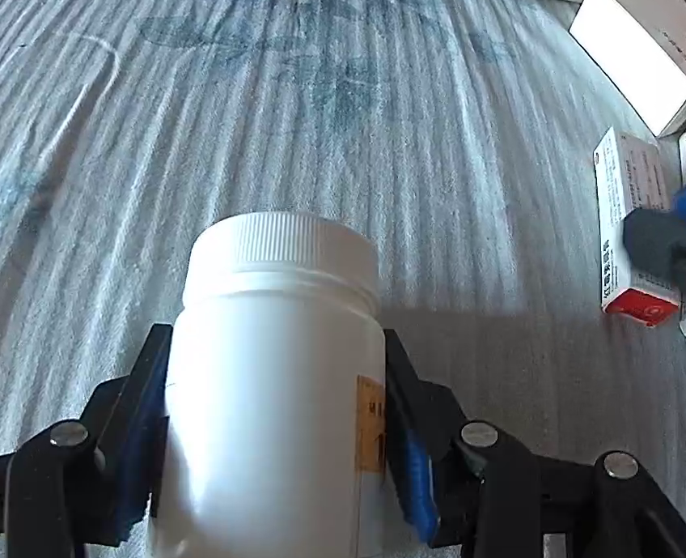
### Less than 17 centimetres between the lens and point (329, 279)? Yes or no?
yes

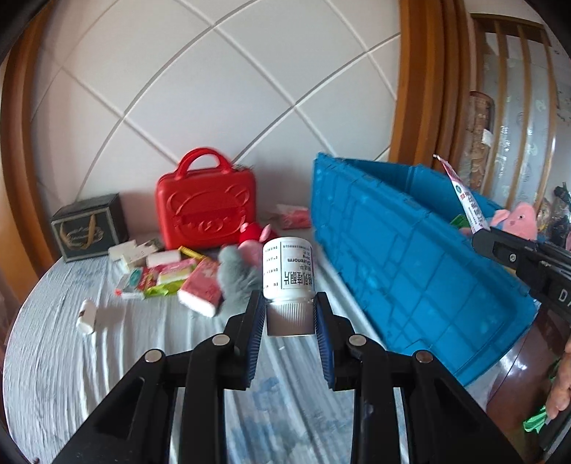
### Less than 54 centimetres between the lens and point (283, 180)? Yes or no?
no

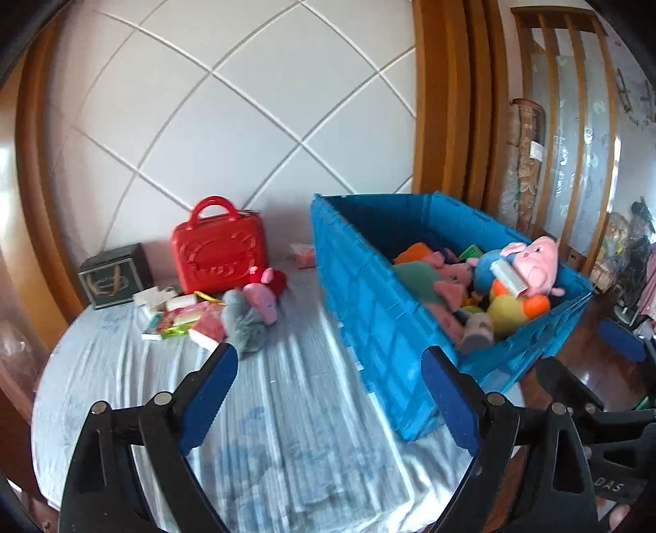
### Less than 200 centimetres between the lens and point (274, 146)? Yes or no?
yes

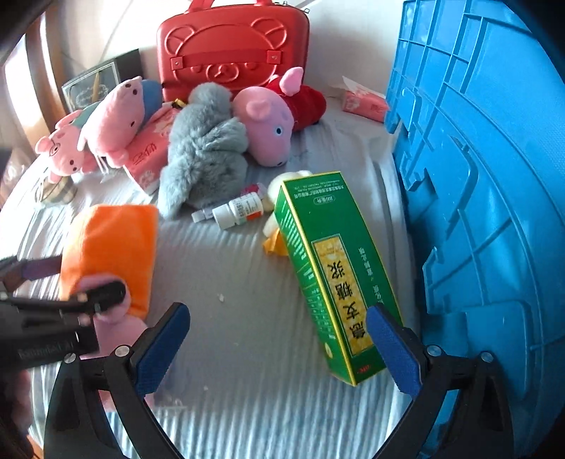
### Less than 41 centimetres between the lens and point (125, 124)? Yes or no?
yes

